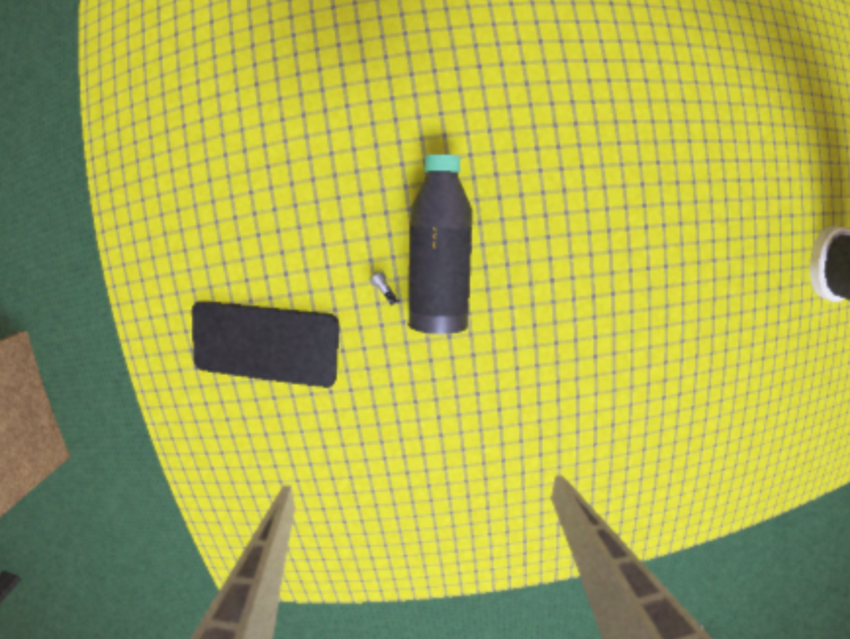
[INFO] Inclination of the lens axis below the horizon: 75°
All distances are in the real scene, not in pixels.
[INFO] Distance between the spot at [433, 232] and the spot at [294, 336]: 16.9 centimetres
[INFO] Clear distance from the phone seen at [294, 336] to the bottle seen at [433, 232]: 6.8 centimetres
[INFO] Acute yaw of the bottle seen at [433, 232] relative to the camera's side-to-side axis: 88°
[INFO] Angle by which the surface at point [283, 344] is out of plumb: 90°
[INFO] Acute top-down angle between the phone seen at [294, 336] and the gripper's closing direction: 6°
